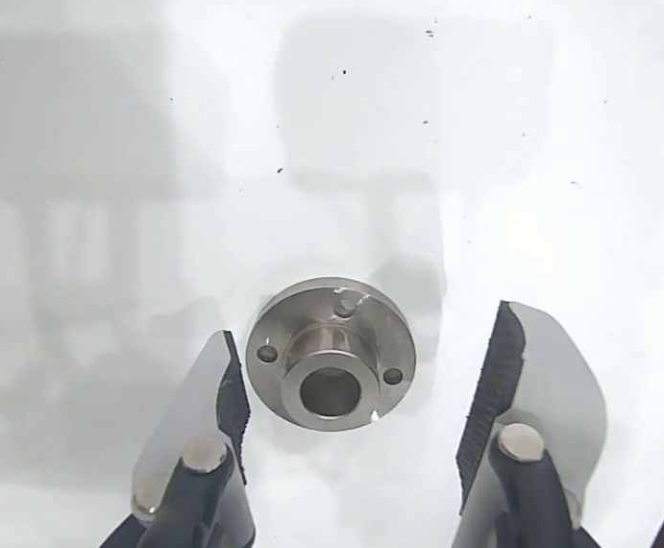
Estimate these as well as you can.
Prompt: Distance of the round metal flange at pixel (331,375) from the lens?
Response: Maybe 13.8 centimetres.

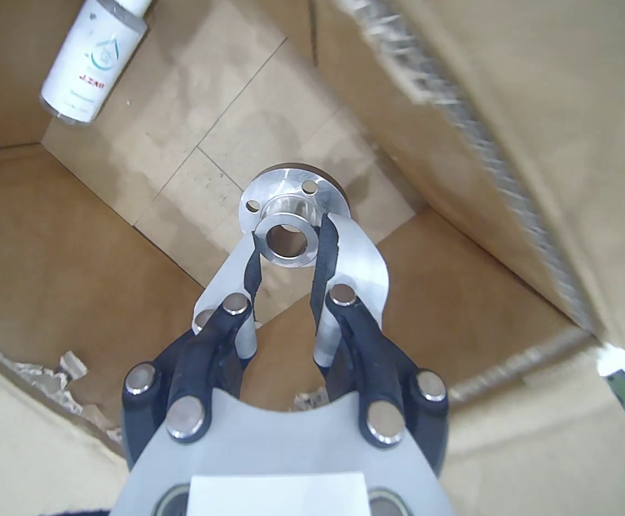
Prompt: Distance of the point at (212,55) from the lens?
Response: Maybe 18.2 centimetres.

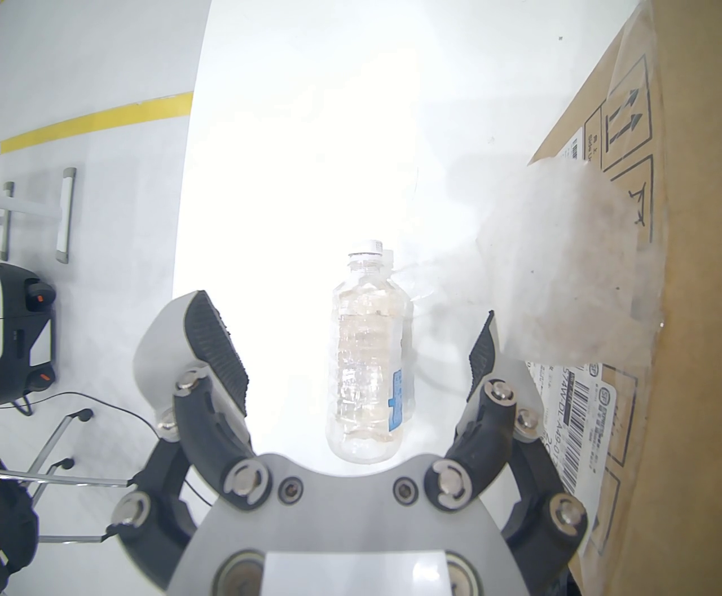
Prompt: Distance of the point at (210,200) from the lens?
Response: Maybe 31.1 centimetres.

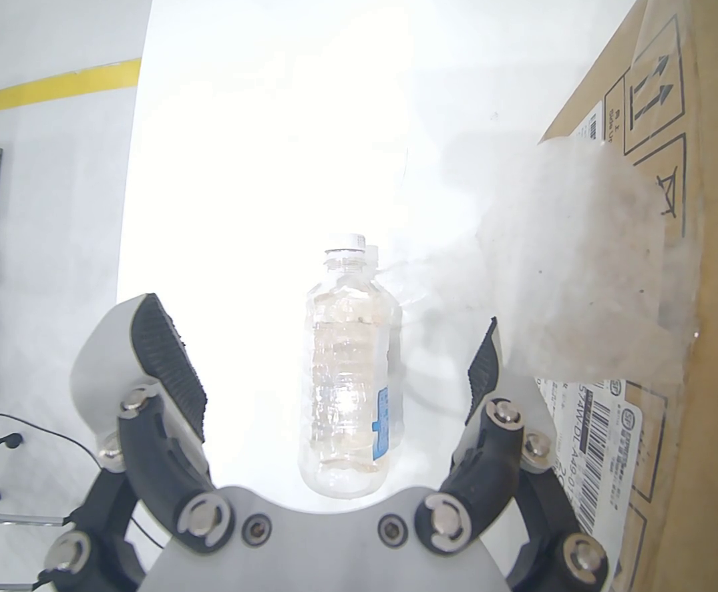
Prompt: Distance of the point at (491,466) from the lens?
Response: Maybe 7.4 centimetres.

